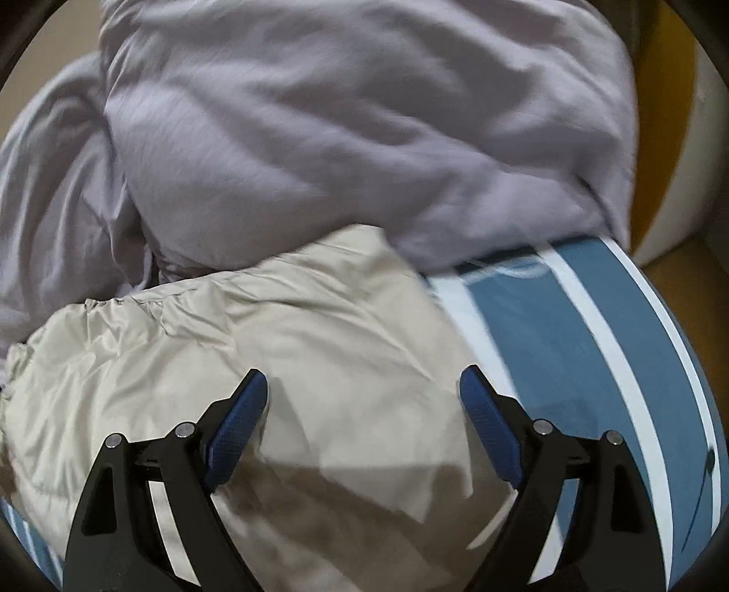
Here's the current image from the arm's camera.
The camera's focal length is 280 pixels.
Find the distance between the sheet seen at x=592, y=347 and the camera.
Approximately 18.1 centimeters
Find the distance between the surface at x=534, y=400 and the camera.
Approximately 16.5 centimeters
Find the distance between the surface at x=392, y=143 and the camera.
Approximately 16.4 centimeters
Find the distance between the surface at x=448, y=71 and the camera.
Approximately 14.0 centimeters
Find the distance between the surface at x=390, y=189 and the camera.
Approximately 18.3 centimeters
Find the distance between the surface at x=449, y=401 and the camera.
Approximately 10.7 centimeters
